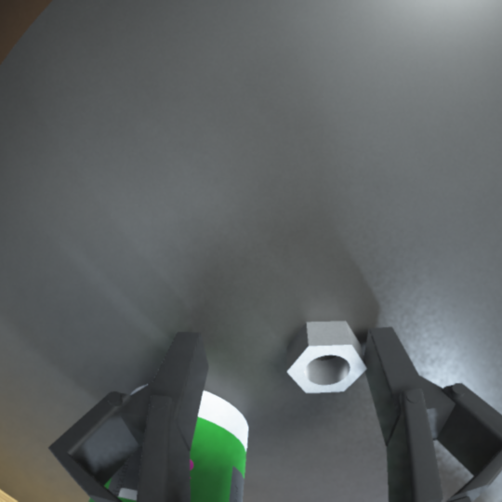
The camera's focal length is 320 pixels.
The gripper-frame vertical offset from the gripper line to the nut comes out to 0.4 in down.
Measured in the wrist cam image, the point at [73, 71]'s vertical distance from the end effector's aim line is 4.1 in up.
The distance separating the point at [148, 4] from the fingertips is 5.0 in.
